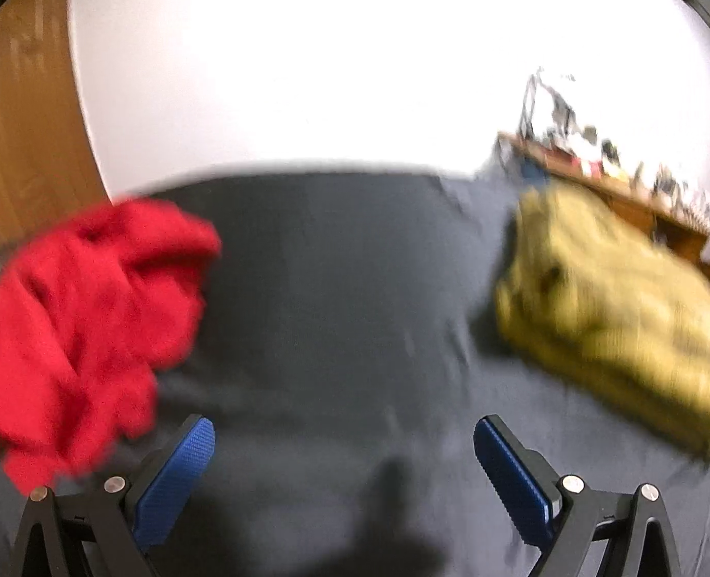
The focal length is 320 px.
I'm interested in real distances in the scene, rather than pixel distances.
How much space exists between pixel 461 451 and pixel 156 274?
0.811 feet

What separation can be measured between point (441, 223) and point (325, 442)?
0.251 metres

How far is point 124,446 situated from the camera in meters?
0.134

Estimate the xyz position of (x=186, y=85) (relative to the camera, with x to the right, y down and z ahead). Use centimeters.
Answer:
(-74.5, -96.1, 108.4)

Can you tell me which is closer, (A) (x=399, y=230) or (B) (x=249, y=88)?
(A) (x=399, y=230)

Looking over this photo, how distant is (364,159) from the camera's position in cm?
143.2

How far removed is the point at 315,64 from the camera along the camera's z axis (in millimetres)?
1118

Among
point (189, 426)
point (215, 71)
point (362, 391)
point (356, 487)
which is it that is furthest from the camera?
point (215, 71)

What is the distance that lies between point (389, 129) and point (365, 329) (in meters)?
1.382

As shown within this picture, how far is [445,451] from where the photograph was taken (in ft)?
0.490

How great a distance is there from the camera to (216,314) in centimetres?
21.8

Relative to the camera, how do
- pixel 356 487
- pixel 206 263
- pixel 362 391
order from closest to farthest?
pixel 356 487
pixel 362 391
pixel 206 263

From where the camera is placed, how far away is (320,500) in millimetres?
128

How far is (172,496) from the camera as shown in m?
0.066

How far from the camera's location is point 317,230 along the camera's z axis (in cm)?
30.3

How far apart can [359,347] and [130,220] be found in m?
0.211

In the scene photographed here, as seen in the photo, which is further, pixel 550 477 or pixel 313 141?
pixel 313 141

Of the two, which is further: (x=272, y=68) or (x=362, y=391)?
(x=272, y=68)

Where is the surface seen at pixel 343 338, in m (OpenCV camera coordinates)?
(-0.007, 0.033, 0.206)

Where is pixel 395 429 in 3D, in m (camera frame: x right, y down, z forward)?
(0.023, 0.076, 0.159)

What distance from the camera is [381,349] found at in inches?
7.89

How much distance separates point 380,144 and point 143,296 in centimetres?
140.6

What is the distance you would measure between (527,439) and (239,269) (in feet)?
0.821
